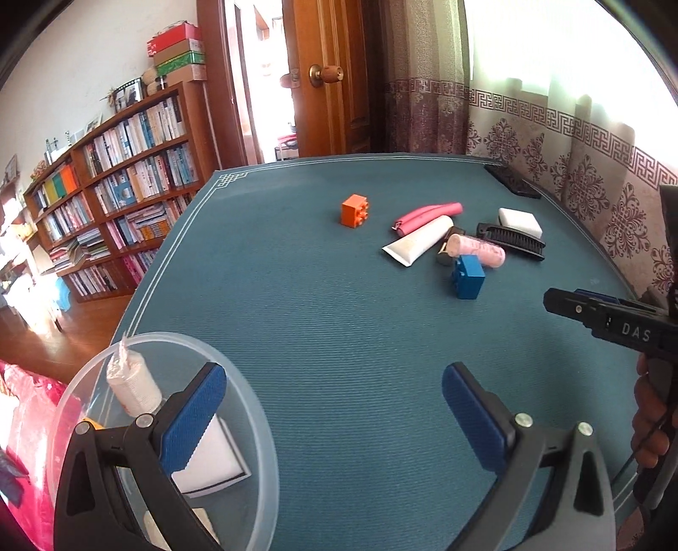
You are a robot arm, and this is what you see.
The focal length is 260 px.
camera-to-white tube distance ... 27.6 centimetres
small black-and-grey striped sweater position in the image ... Small black-and-grey striped sweater not found
